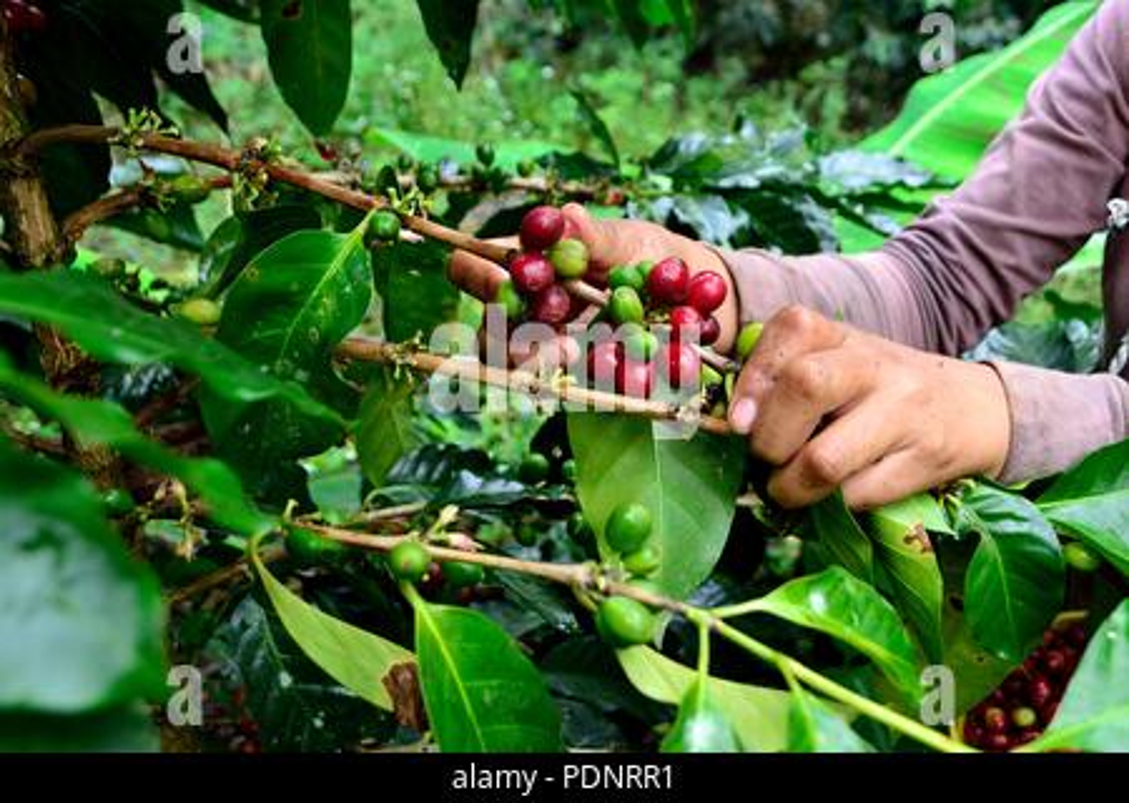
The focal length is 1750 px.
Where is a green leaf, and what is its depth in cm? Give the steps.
Pixel: (289, 347)
Opposite edges: (254, 488), (322, 232)
Apparent size = sqrt((322 - 254)**2 + (488 - 232)**2) = 265 px
Actual size ~ 9.9 cm
Depth = focal length * actual size / apparent size = 1750 * 9.9 / 265 = 65.4 cm
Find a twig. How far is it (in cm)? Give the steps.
Pixel: (302, 181)
Opposite edges: (26, 136), (728, 362)
Apparent size = sqrt((728 - 26)**2 + (362 - 136)**2) = 737 px
Actual size ~ 28.4 cm
Depth = focal length * actual size / apparent size = 1750 * 28.4 / 737 = 67.4 cm
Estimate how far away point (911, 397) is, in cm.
66.6
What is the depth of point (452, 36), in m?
0.874
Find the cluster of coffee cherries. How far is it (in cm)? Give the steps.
Pixel: (623, 309)
Opposite edges: (515, 257), (718, 377)
Apparent size = sqrt((718 - 515)**2 + (377 - 257)**2) = 236 px
Actual size ~ 9.0 cm
Depth = focal length * actual size / apparent size = 1750 * 9.0 / 236 = 66.7 cm
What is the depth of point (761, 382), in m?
0.650
